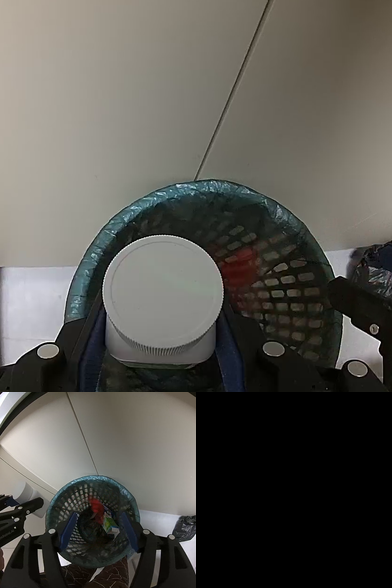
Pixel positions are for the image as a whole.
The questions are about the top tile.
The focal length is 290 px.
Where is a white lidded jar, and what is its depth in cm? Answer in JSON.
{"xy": [162, 296], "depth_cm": 8.0}
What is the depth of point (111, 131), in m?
0.22
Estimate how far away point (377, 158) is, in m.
0.26
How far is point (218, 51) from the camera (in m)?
0.15
